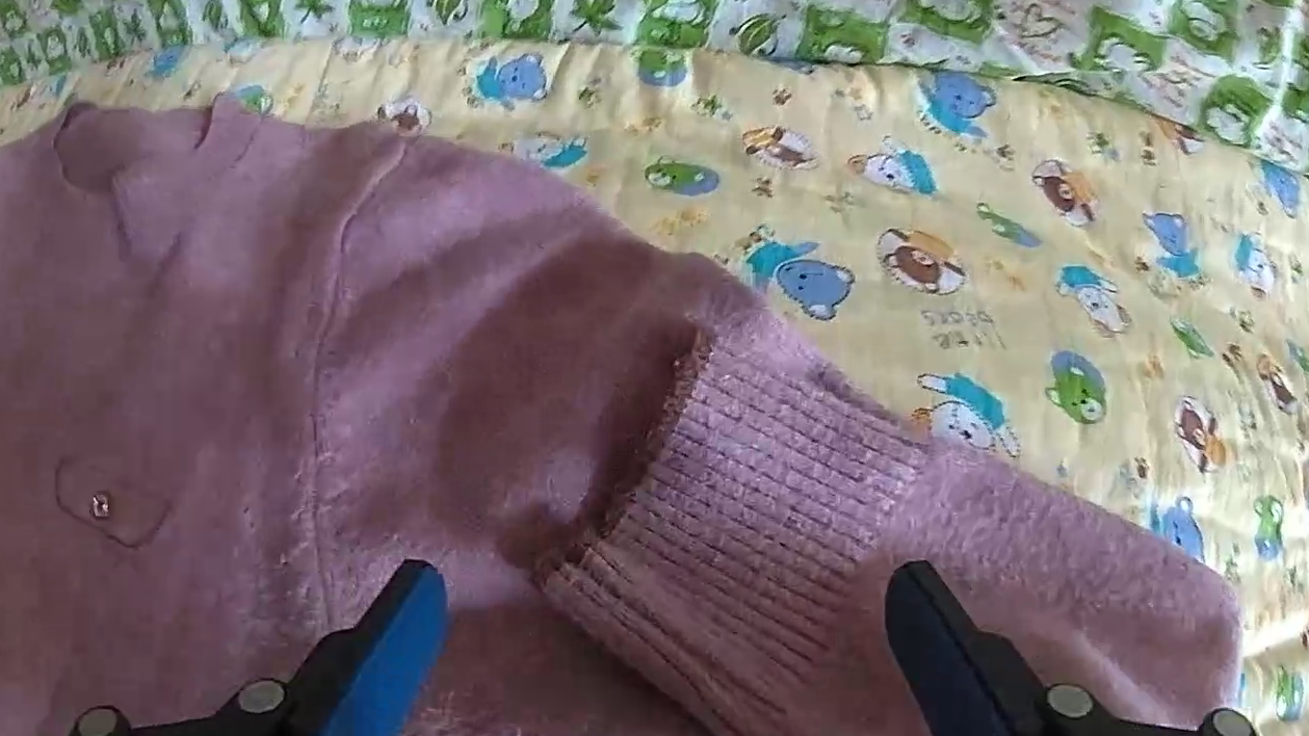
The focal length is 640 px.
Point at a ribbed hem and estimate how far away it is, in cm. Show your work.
Location: (713, 574)
Edges: (645, 466), (849, 601)
Size in pixels = √((849 − 645)² + (601 − 466)²) = 245 px
Actual size ≈ 5.7 cm
Distance = focal length × actual size ÷ size in pixels = 640 × 5.7 ÷ 245 = 14.9 cm
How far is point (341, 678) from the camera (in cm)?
7.4
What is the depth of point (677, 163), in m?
0.231
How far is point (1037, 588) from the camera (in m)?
0.141
